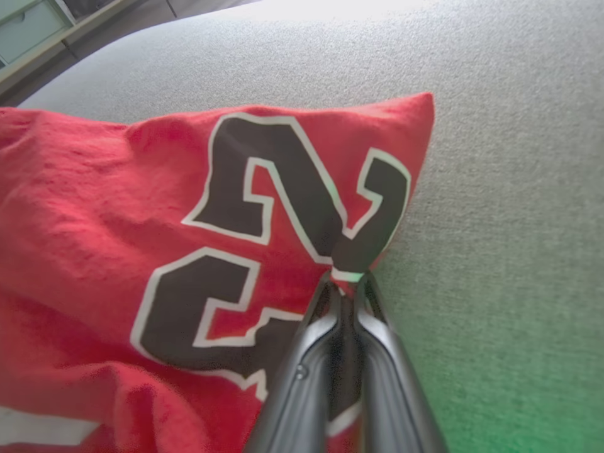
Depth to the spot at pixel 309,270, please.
The estimated depth of the spot at pixel 309,270 from the camera is 3.9 inches.
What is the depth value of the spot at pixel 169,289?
Looking through the camera, the spot at pixel 169,289 is about 3.9 inches away.
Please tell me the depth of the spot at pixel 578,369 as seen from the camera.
The camera sees the spot at pixel 578,369 at a depth of 2.9 inches.
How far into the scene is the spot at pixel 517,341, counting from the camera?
From where the picture was taken, the spot at pixel 517,341 is about 3.3 inches away.
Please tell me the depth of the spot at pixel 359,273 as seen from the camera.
The spot at pixel 359,273 is at a depth of 3.5 inches.
